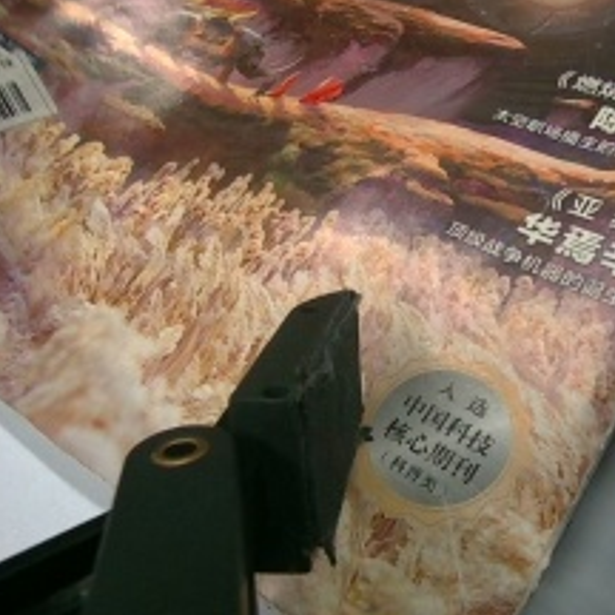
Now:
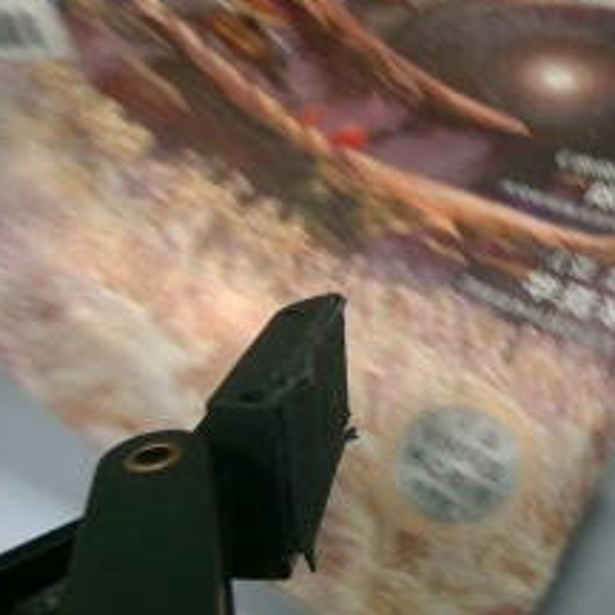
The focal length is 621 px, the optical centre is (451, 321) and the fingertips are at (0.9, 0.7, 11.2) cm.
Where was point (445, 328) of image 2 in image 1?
[430, 283]
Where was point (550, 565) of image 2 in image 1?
[546, 551]
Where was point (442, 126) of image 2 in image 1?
[427, 56]
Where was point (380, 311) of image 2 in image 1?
[357, 269]
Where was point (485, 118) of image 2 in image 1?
[475, 37]
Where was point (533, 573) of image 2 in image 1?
[527, 561]
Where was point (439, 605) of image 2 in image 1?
[420, 597]
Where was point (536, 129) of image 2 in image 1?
[534, 43]
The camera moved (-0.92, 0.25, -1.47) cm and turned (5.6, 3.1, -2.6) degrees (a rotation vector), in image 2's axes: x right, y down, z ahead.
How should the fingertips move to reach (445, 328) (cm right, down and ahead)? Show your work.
In image 1: (430, 283)
Lens distortion: small
Corrected for the turn = (430, 283) rotated by (-5.6, -3.1, 2.6) degrees = (397, 342)
Disparity in x = 397 - 445 = -48 px
Pixels from centre = 397 - 451 = -54 px
Depth = (focal length * move right - pixels from centre * move ahead) / disparity = (621 * (-0.92) - (-54) * (-1.47)) / (-48) = (-571.32 - 79.38) / (-48) = -650.7 / (-48) = 13.6 cm
Right of the camera = (x - centre x) * depth / focal length = (445 - 451) * 13.6 / 621 = -0.1 cm
Down from the camera = (y - centre y) * depth / focal length = (328 - 321) * 13.6 / 621 = 0.2 cm
From the fingertips = (right, down, depth) - fingertips = (-0.1, 0.2, 13.6) - (0.9, 0.7, 11.2) = (-1.0, -0.5, 2.4) cm
Between the fingers? no
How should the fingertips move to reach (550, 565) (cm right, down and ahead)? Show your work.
In image 1: (546, 551)
Lens distortion: small
Corrected for the turn = (546, 551) rotated by (-5.6, -3.1, 2.6) degrees = (503, 625)
Disparity in y = 625 - 565 = 60 px
Pixels from centre = 625 - 321 = 304 px
Depth = (focal length * move down - pixels from centre * move ahead) / disparity = (621 * 0.25 - 304 * (-1.47)) / 60 = (155.25 - (-446.88)) / 60 = 602.13 / 60 = 10.0 cm
Right of the camera = (x - centre x) * depth / focal length = (550 - 451) * 10.0 / 621 = 1.6 cm
Down from the camera = (y - centre y) * depth / focal length = (565 - 321) * 10.0 / 621 = 3.9 cm
From the fingertips = (right, down, depth) - fingertips = (1.6, 3.9, 10.0) - (0.9, 0.7, 11.2) = (0.7, 3.2, -1.2) cm
Between the fingers? no
